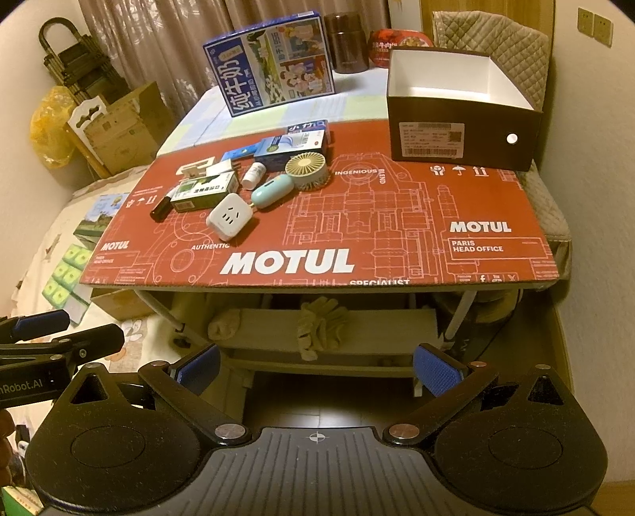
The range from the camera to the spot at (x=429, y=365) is 4.3 inches.
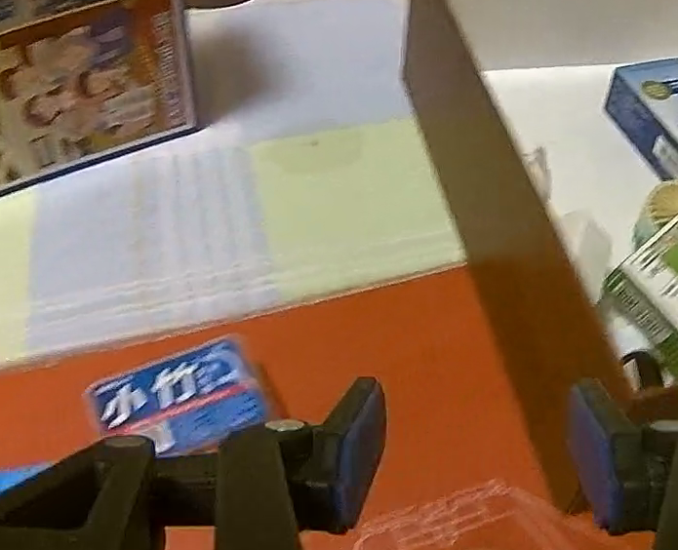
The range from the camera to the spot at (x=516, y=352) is 13.6 inches.
